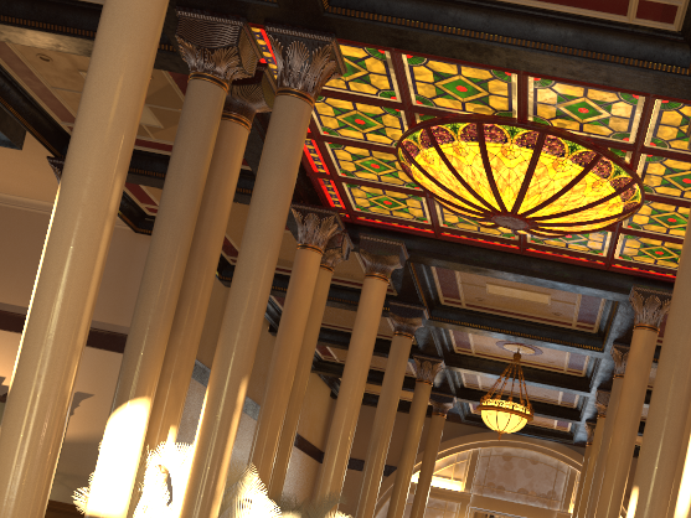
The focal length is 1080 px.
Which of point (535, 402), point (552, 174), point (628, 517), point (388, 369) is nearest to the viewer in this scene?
point (628, 517)

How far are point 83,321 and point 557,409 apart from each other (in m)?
21.2

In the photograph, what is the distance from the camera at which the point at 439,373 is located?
24.5 metres

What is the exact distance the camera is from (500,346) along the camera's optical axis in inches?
862

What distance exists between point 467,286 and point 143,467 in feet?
29.9

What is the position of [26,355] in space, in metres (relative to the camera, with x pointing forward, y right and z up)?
(6.54, -1.83, -0.57)

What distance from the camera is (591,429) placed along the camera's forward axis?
2593 cm

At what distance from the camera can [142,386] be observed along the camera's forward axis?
10029 millimetres

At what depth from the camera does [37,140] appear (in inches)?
613

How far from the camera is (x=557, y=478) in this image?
30283mm

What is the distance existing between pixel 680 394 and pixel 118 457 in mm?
5021

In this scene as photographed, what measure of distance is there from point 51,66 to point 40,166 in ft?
15.1

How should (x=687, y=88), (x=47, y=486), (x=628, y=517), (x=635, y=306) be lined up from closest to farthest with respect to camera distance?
1. (x=47, y=486)
2. (x=628, y=517)
3. (x=687, y=88)
4. (x=635, y=306)

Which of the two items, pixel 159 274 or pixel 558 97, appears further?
pixel 558 97

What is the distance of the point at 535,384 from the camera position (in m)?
23.3

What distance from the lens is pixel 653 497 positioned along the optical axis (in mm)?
8942

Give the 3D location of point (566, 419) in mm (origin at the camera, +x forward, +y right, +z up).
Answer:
(26475, 5486, -3863)

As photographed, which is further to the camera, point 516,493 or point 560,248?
point 516,493

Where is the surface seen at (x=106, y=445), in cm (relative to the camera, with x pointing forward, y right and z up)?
(990, -214, -167)

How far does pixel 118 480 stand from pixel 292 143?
3.42m

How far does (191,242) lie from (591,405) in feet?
49.4

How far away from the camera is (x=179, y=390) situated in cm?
1087

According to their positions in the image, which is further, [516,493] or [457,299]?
[516,493]
